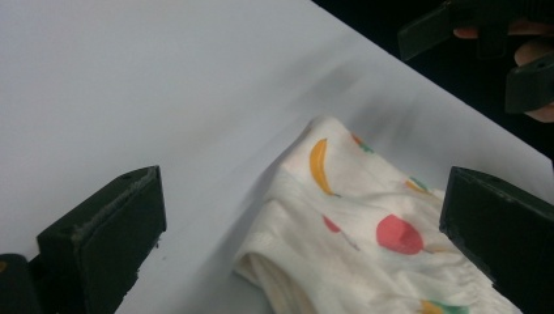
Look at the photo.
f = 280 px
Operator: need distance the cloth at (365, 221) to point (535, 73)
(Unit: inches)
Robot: 4.4 inches
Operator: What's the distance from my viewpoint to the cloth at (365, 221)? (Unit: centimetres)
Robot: 18.0 centimetres.
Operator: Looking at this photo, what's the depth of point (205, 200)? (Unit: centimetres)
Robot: That's 16.3 centimetres.
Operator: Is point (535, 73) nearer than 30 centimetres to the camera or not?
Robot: Yes.
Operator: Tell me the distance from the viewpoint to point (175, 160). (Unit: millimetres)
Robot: It's 172 millimetres away.
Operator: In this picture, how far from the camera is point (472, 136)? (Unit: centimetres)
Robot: 32.4 centimetres, roughly.
